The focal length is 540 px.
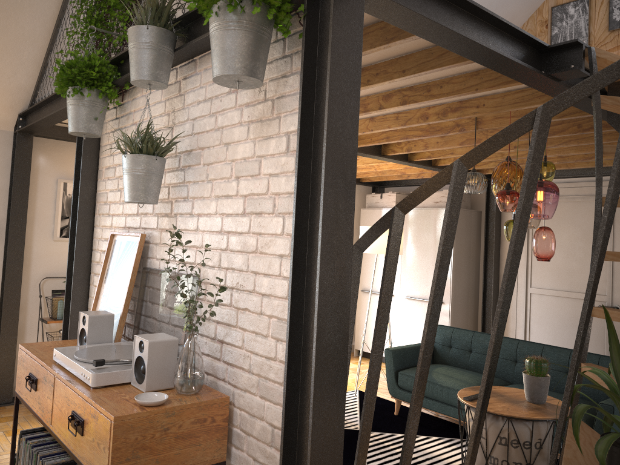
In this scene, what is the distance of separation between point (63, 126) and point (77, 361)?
341 cm

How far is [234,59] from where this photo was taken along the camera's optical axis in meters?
1.73

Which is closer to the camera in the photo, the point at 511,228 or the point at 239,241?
the point at 239,241

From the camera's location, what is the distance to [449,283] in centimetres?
619

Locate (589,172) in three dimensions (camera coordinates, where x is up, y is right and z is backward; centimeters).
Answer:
(39, 290, -557)

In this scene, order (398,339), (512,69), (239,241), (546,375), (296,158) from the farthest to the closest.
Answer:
(398,339), (546,375), (512,69), (239,241), (296,158)

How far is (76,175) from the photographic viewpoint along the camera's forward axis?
3358mm

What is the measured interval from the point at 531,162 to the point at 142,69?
1643mm

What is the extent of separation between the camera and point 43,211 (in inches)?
195

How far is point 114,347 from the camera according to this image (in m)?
2.37

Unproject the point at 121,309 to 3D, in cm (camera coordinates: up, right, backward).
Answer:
(-48, -92, -261)

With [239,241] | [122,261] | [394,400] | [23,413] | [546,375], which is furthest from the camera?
[394,400]

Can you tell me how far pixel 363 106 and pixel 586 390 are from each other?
2793mm

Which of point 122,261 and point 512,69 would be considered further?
point 122,261

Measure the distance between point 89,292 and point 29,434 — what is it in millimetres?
911

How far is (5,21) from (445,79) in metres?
3.28

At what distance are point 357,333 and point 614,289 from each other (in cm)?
316

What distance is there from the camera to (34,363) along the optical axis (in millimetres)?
2414

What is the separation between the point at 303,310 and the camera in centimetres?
167

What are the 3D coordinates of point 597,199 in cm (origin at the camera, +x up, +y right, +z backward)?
(4, 121, -226)

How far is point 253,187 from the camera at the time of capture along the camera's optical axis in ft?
6.57

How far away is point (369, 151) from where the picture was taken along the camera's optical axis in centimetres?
499

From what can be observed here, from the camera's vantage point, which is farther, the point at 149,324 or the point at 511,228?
the point at 511,228
